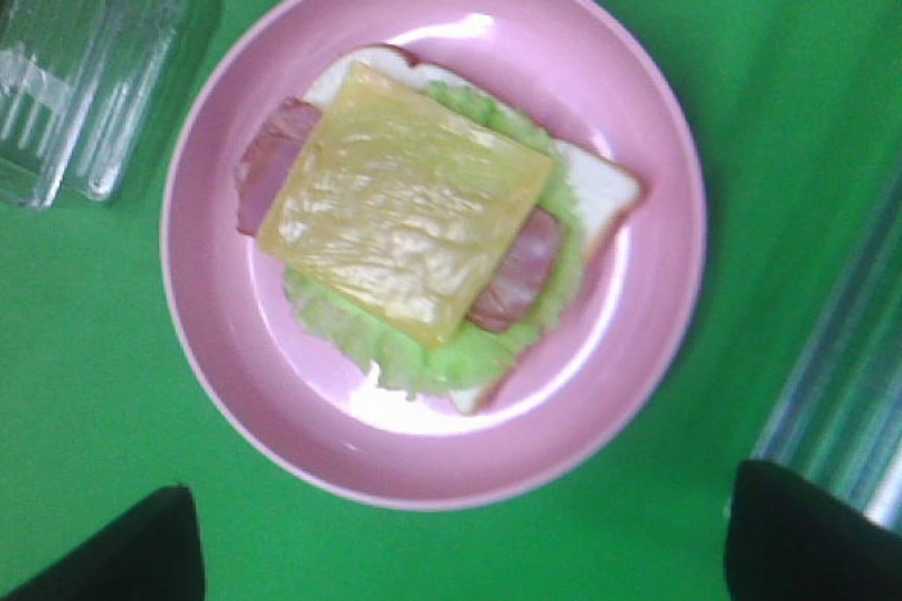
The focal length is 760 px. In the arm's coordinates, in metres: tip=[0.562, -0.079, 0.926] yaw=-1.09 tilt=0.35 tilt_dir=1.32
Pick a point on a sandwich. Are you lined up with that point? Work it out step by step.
Sandwich: at (434, 227)
Where the gripper would land: (562, 349)
Offset right in the image: about -0.045 m
Offset up in the image: about 0.047 m
Image right, in the arm's axes = (cos(yaw), sin(yaw)) = (cos(-1.09), sin(-1.09)) = (0.462, -0.887)
Image up, in the arm's axes = (-sin(yaw), cos(yaw)) = (0.887, 0.462)
Move = offset right * image right + offset up * image up = -0.045 * (0.462, -0.887) + 0.047 * (0.887, 0.462) = (0.021, 0.062) m
New position = tip + move = (0.562, -0.079) + (0.021, 0.062) = (0.583, -0.017) m
Distance to move = sqrt(0.021^2 + 0.062^2) = 0.065 m
Lined up (within 0.02 m)? 0.065 >= 0.02, so no
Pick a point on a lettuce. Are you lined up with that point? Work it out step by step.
Lettuce: at (474, 357)
Where the gripper would land: (562, 349)
Offset right in the image: about -0.030 m
Offset up in the image: about 0.000 m
Image right, in the arm's axes = (cos(yaw), sin(yaw)) = (cos(-1.09), sin(-1.09)) = (0.462, -0.887)
Image up, in the arm's axes = (-sin(yaw), cos(yaw)) = (0.887, 0.462)
Move = offset right * image right + offset up * image up = -0.030 * (0.462, -0.887) + 0.000 * (0.887, 0.462) = (-0.014, 0.027) m
New position = tip + move = (0.562, -0.079) + (-0.014, 0.027) = (0.548, -0.052) m
Distance to move = sqrt((-0.014)^2 + 0.027^2) = 0.030 m
Lined up (within 0.02 m)? 0.030 >= 0.02, so no
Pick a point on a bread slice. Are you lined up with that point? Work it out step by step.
Bread slice: at (607, 190)
Where the gripper would land: (562, 349)
Offset right in the image: about 0.016 m
Offset up in the image: about 0.061 m
Image right, in the arm's axes = (cos(yaw), sin(yaw)) = (cos(-1.09), sin(-1.09)) = (0.462, -0.887)
Image up, in the arm's axes = (-sin(yaw), cos(yaw)) = (0.887, 0.462)
Move = offset right * image right + offset up * image up = 0.016 * (0.462, -0.887) + 0.061 * (0.887, 0.462) = (0.061, 0.014) m
New position = tip + move = (0.562, -0.079) + (0.061, 0.014) = (0.623, -0.065) m
Distance to move = sqrt(0.061^2 + 0.014^2) = 0.063 m
Lined up (within 0.02 m)? 0.063 >= 0.02, so no
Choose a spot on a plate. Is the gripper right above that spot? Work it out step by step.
Plate: at (546, 51)
Where the gripper would land: (562, 349)
Offset right in the image: about -0.010 m
Offset up in the image: about 0.113 m
Image right, in the arm's axes = (cos(yaw), sin(yaw)) = (cos(-1.09), sin(-1.09)) = (0.462, -0.887)
Image up, in the arm's axes = (-sin(yaw), cos(yaw)) = (0.887, 0.462)
Move = offset right * image right + offset up * image up = -0.010 * (0.462, -0.887) + 0.113 * (0.887, 0.462) = (0.096, 0.061) m
New position = tip + move = (0.562, -0.079) + (0.096, 0.061) = (0.658, -0.018) m
Distance to move = sqrt(0.096^2 + 0.061^2) = 0.114 m
Lined up (within 0.02 m)? 0.114 >= 0.02, so no
